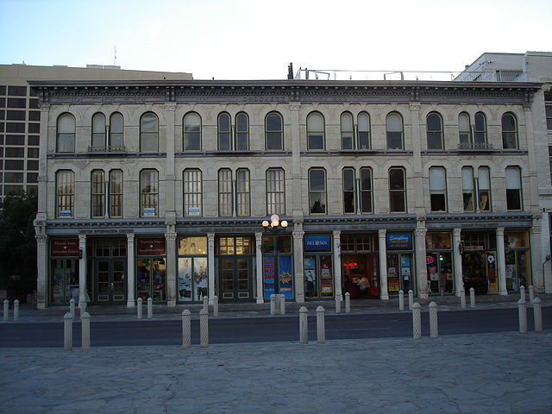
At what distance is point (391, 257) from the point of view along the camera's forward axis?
1225 inches

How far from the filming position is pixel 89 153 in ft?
96.7

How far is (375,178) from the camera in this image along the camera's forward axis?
3066cm

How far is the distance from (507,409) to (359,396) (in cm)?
224

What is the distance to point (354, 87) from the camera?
30.8 m

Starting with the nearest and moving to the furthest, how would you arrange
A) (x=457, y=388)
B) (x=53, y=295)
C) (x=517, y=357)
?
(x=457, y=388)
(x=517, y=357)
(x=53, y=295)

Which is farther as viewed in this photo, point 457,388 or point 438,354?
point 438,354

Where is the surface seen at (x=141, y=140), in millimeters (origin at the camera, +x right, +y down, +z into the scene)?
(-7934, -3929, 30078)

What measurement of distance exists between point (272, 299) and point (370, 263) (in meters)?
10.2

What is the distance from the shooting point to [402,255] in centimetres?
3109

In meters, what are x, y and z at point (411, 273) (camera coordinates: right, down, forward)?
(8.22, 4.05, 30.97)

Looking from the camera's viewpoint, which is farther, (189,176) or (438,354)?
(189,176)

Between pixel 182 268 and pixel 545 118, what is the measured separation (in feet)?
81.4

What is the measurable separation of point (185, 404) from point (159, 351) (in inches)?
227

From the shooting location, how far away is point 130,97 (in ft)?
98.7

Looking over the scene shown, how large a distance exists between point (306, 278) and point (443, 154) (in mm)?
11245

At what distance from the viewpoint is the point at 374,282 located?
31594 millimetres

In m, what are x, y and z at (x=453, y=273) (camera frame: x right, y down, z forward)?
(10.81, 4.08, 31.20)

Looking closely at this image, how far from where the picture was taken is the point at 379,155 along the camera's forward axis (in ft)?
101

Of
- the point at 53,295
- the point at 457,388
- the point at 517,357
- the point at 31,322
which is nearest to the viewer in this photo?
the point at 457,388

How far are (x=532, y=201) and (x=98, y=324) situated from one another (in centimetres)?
2582

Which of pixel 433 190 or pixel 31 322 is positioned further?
pixel 433 190

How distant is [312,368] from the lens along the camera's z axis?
10875 mm
